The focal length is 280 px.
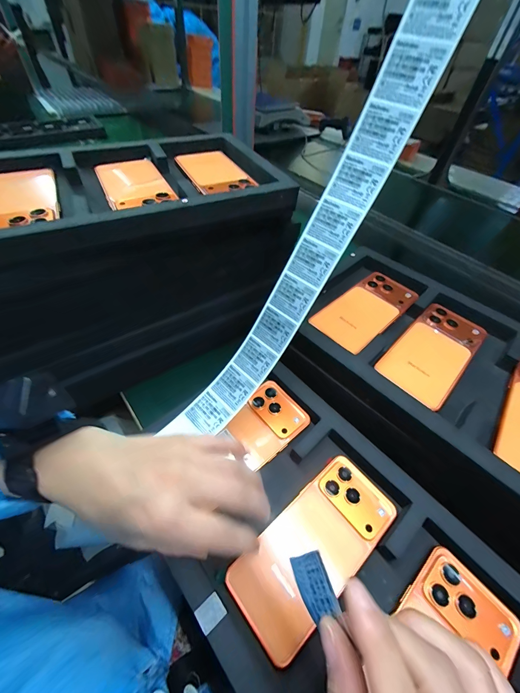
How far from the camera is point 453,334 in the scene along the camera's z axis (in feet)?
1.16

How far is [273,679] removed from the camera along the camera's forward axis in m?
0.21

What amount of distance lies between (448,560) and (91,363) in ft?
1.48

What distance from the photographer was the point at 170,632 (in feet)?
1.18

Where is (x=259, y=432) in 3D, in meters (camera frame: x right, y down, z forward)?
(0.000, 0.099, 0.325)

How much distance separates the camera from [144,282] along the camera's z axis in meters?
0.35

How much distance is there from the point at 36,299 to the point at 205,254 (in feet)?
0.62

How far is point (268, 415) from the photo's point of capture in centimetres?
33.8

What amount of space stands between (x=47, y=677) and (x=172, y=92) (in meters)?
2.85

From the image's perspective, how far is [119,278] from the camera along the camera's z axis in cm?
32.2

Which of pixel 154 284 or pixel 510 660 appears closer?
pixel 510 660

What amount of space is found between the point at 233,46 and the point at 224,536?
2.051 feet

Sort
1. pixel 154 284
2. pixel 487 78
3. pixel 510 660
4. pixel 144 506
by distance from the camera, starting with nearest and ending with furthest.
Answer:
1. pixel 144 506
2. pixel 510 660
3. pixel 154 284
4. pixel 487 78

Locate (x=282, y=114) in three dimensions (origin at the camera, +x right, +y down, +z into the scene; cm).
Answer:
(10.8, -112.6, 136.3)

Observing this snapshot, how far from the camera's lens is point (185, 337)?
440 millimetres

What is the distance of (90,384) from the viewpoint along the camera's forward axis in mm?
392

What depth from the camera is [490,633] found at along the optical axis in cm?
22.5

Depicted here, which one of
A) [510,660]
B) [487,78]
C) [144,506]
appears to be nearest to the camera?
[144,506]

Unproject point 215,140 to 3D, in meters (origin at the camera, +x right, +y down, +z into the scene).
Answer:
(-0.068, -0.317, 0.433)

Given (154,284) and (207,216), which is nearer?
(207,216)

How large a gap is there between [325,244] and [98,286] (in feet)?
0.82

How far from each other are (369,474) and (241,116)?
0.59 meters

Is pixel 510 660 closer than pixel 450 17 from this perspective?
No
